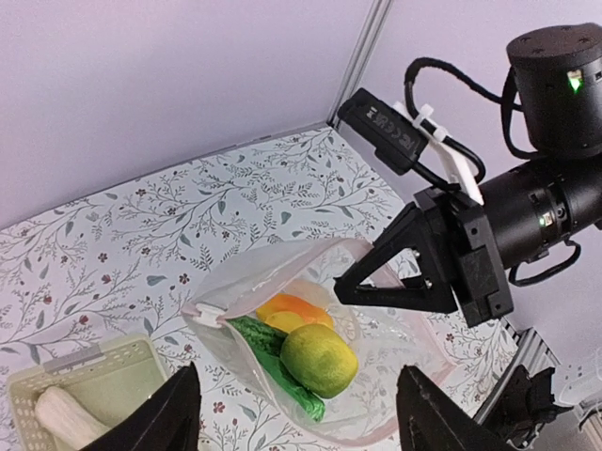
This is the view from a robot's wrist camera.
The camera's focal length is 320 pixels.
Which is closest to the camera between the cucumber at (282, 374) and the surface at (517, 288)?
The cucumber at (282, 374), it seems.

